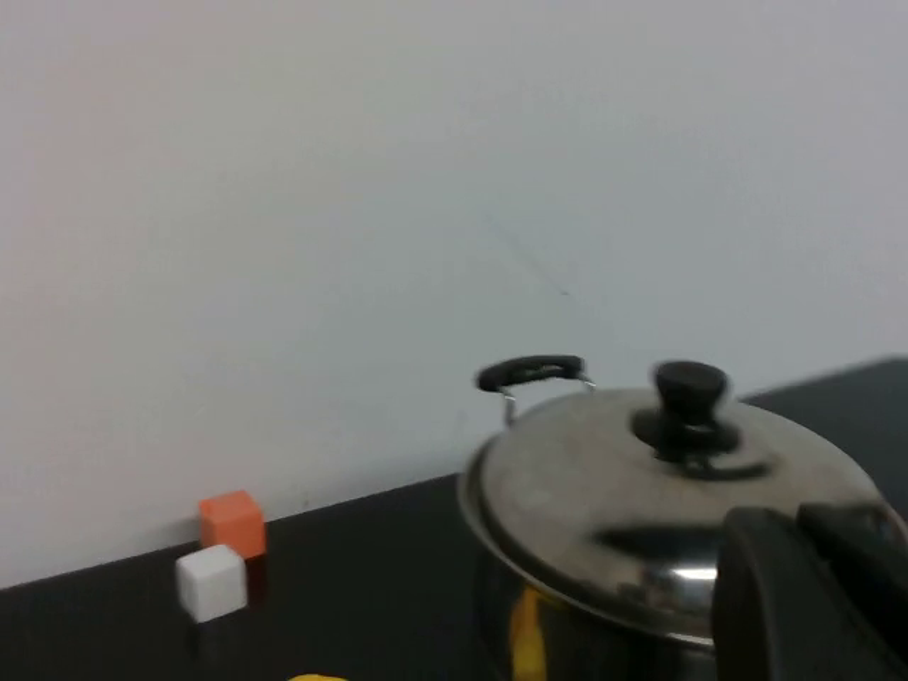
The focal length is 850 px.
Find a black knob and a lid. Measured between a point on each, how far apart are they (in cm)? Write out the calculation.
Black knob: pixel (691, 389), depth ~ 41.4 cm
Lid: pixel (606, 488), depth ~ 39.6 cm
Gap in the image plane ~ 6.3 cm
Depth gap = 41.4 - 39.6 = 1.8 cm
Distance = sqrt(gap in the image plane**2 + depth gap**2) = sqrt(6.3**2 + 1.8**2) = 6.6 cm
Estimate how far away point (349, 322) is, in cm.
63.0
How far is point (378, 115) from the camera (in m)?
0.590
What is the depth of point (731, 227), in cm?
81.1
